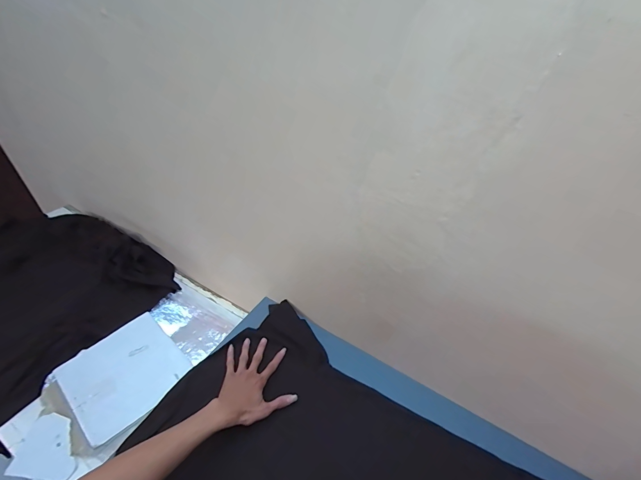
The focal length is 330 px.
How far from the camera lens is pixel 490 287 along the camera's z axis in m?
0.598

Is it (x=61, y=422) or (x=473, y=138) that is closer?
(x=473, y=138)

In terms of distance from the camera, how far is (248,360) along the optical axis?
2.389 ft

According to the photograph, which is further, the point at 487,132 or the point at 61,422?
the point at 61,422

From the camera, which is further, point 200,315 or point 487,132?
point 200,315

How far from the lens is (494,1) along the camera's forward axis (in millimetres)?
315

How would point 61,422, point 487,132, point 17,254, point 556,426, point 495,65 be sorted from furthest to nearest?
point 17,254
point 61,422
point 556,426
point 487,132
point 495,65

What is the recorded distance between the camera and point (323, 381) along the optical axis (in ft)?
2.442

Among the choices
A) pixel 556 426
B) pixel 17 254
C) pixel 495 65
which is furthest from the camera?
pixel 17 254

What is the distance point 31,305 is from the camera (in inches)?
42.41

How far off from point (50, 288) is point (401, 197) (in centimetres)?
117.9

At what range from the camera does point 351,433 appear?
2.447 ft

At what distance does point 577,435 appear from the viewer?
615mm

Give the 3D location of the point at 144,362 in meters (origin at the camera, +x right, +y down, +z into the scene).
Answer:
(-0.461, 0.321, 0.853)

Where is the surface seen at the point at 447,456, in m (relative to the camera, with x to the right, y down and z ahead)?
(0.273, 0.467, 0.703)

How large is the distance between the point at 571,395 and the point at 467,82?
0.615 metres

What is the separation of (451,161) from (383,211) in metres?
0.135

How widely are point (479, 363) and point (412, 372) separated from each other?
14.7cm

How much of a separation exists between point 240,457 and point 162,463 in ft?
0.817

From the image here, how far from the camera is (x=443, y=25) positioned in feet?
1.141

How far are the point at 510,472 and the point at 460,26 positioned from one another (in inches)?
30.45

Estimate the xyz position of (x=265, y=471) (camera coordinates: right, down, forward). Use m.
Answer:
(-0.118, 0.494, 0.697)

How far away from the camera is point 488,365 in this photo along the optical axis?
2.216ft
